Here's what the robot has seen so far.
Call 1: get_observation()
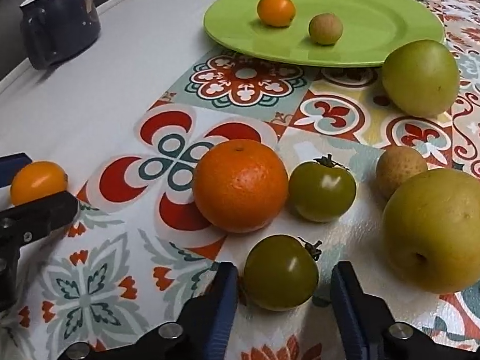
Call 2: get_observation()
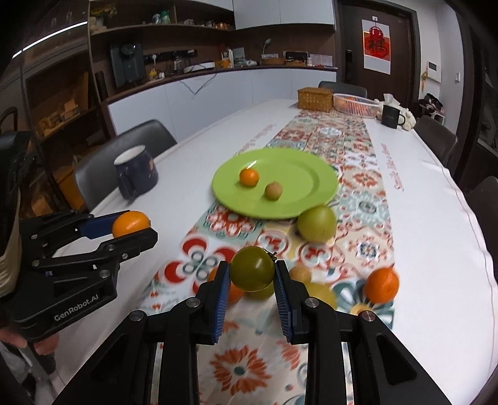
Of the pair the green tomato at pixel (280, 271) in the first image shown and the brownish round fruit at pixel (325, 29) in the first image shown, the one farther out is the brownish round fruit.
